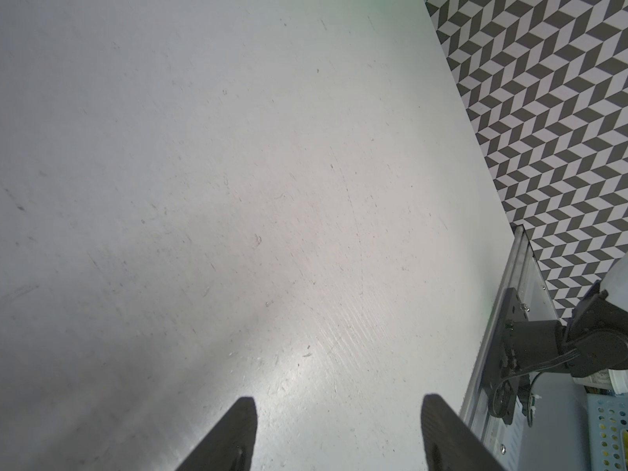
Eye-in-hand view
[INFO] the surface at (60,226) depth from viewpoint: 0.11 m
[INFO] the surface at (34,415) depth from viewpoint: 0.09 m
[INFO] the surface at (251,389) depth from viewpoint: 0.14 m
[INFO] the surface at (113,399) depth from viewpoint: 0.11 m
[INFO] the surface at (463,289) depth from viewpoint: 0.34 m
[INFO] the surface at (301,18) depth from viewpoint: 0.26 m
